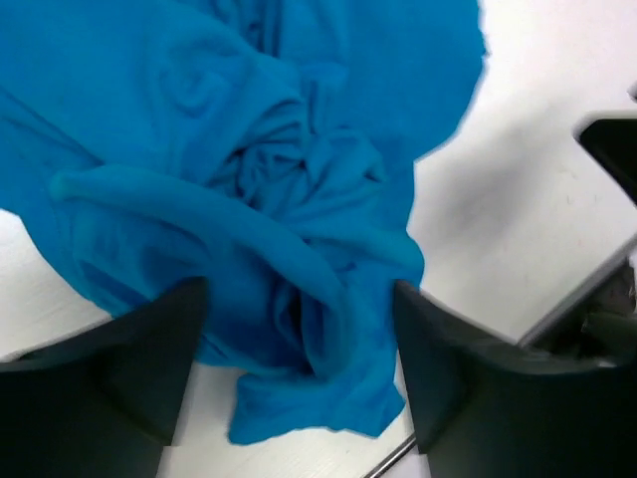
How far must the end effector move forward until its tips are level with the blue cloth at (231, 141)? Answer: 4.9 cm
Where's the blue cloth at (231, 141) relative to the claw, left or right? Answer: left
